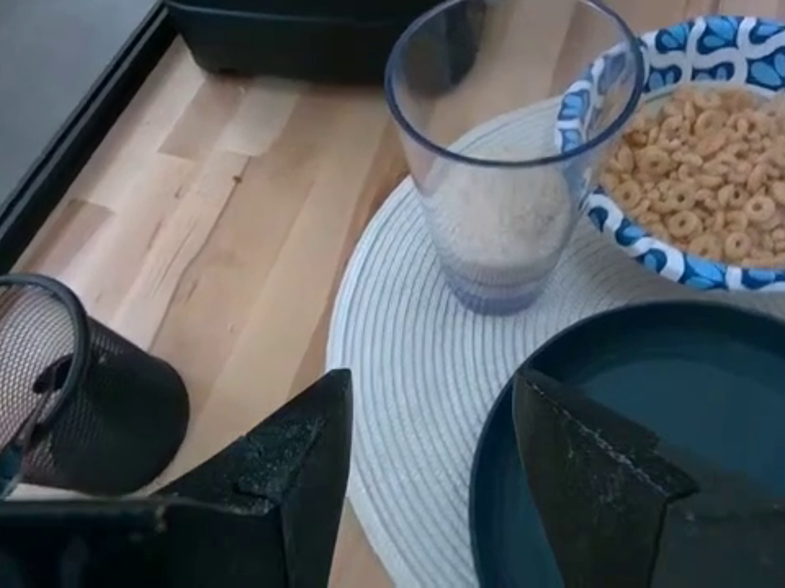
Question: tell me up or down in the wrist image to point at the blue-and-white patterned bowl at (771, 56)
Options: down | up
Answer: up

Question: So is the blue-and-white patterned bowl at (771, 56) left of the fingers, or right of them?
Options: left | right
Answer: right

